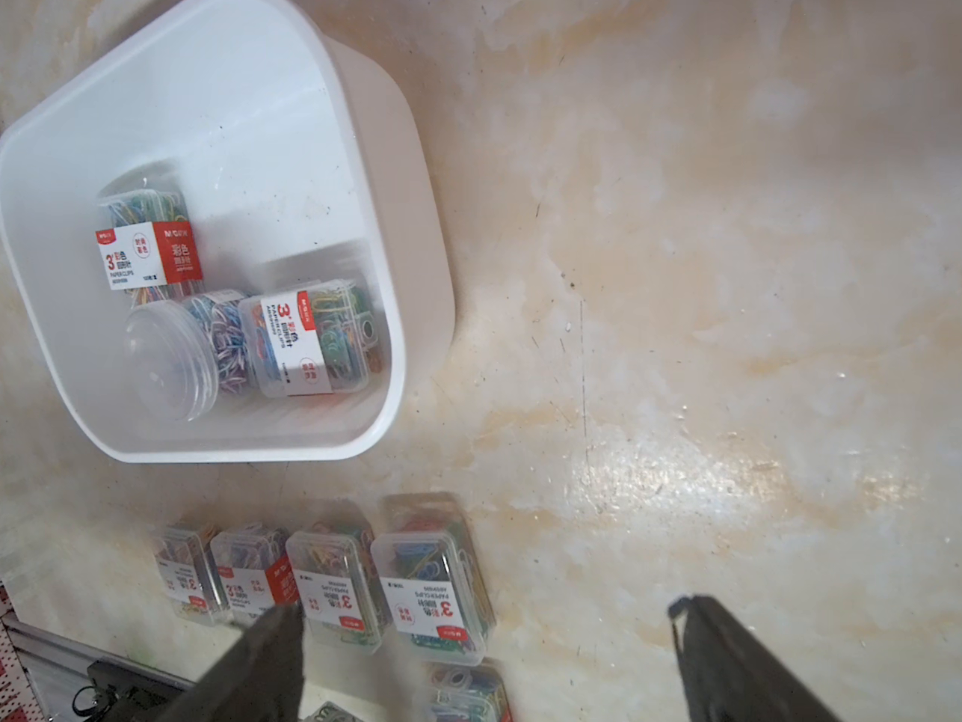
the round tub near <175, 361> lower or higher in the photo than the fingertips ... Higher.
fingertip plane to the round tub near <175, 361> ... 16.2 centimetres.
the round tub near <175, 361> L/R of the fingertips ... Left.
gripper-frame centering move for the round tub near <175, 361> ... 15.8 centimetres left / 2.6 centimetres down.
